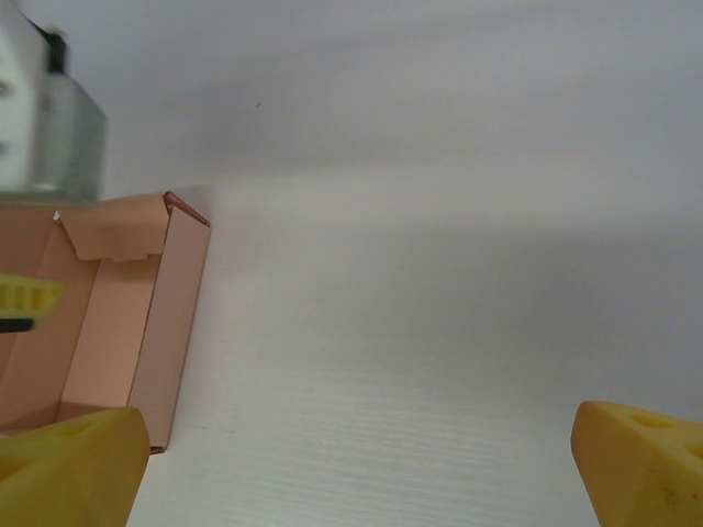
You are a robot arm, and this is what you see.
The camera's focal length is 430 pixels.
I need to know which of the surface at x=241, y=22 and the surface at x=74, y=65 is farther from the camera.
The surface at x=74, y=65 is the more distant one.
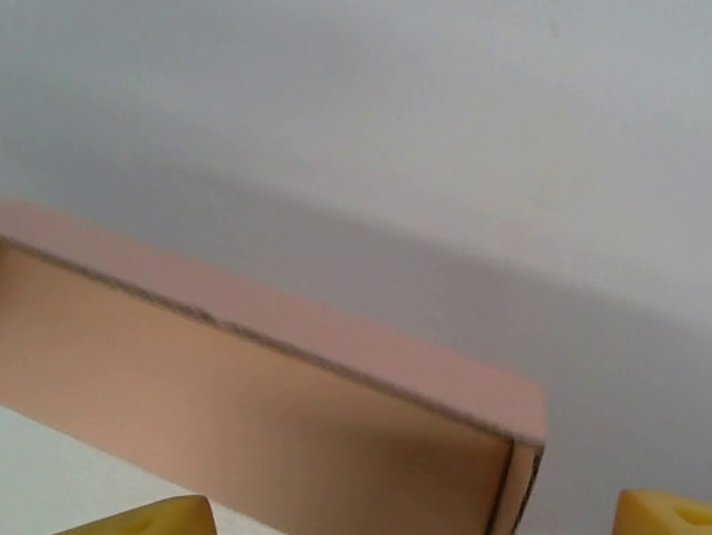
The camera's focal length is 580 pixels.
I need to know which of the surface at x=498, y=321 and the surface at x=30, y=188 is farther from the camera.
The surface at x=30, y=188 is the more distant one.
